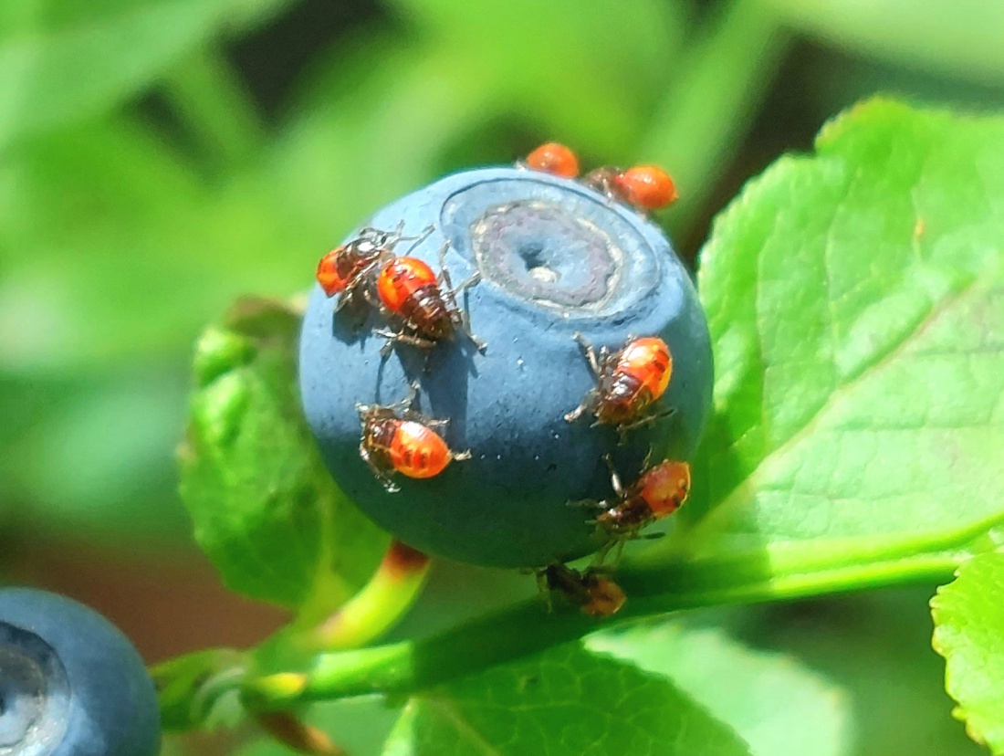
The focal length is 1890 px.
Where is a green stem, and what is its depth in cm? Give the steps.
Location: (556, 630)
Endpoints: (245, 695), (957, 550)
Size in pixels = √((957 - 245)² + (695 - 550)²) = 727 px
True size ≈ 1.6 cm
Distance = focal length × true size / size in pixels = 1890 × 1.6 / 727 = 4.2 cm
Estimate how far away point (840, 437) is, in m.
0.04
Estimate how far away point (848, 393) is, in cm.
4.6
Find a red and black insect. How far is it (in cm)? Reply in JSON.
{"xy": [641, 500], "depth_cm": 3.8}
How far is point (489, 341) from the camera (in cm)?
3.7
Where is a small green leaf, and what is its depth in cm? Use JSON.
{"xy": [267, 471], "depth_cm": 4.8}
